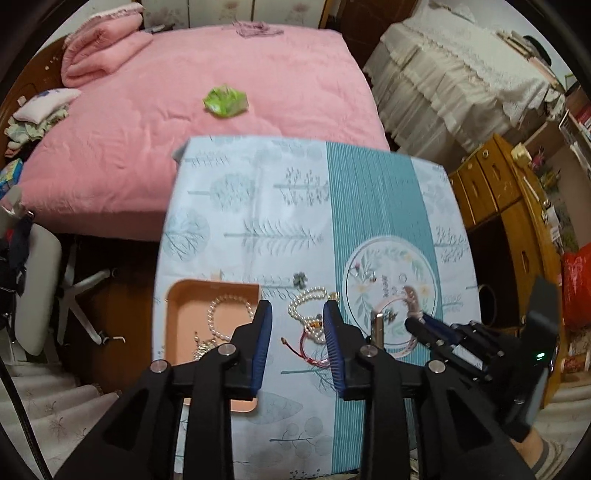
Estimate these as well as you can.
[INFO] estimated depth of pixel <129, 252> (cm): 92.0
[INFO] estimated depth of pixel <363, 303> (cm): 35.4
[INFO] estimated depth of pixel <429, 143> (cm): 100.4
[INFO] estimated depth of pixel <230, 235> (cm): 36.1
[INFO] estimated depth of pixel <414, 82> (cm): 99.8
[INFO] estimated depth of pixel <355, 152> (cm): 46.8
